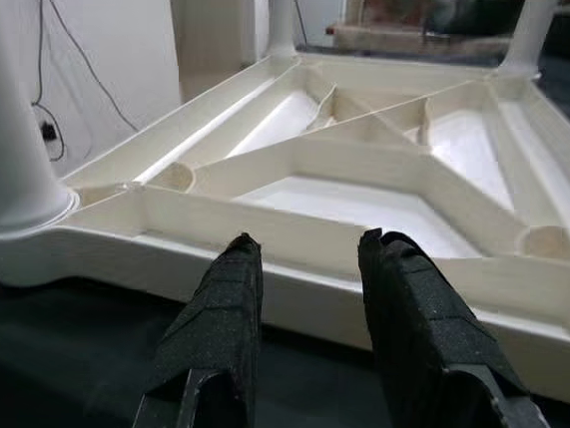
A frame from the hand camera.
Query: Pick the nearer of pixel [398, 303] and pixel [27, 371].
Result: pixel [398, 303]
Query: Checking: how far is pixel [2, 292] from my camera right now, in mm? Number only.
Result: 181
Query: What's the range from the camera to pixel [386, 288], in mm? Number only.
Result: 80
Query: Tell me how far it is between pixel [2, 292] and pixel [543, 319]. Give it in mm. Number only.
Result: 227
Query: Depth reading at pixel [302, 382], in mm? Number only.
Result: 149
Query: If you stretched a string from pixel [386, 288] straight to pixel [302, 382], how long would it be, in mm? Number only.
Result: 84
